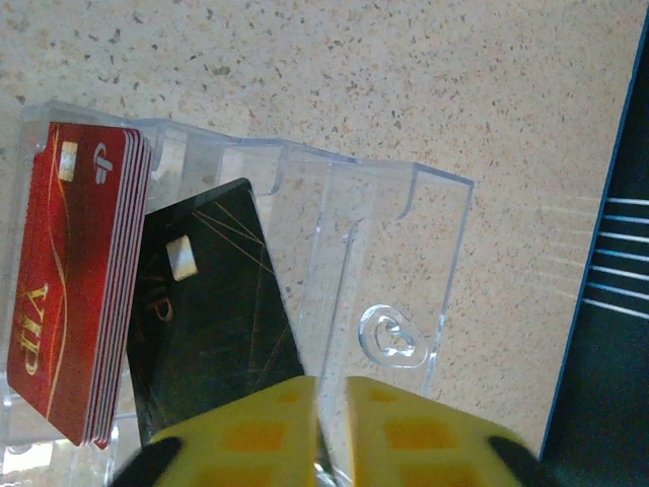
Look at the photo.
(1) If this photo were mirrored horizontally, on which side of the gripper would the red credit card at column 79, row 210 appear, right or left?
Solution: right
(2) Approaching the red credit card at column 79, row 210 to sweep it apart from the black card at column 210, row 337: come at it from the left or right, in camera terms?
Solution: right
